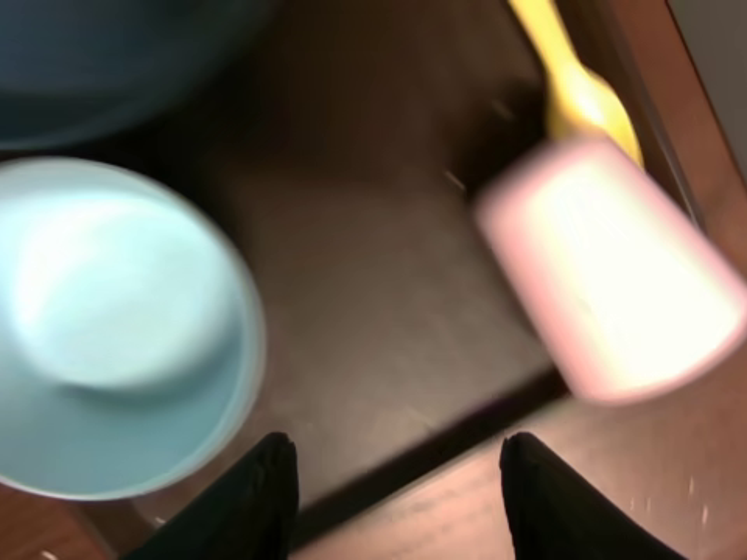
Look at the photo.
**To put the white bowl located at [72, 325] dead centre, is aiming the camera a bit more to the left the correct fix?**
yes

**Which way does the pink cup travel if it's shoved outward, away from the photo's middle, left or right?**
right

**Would shoving the white bowl located at [72, 325] leftward bring it closer to the middle of the picture?**
no

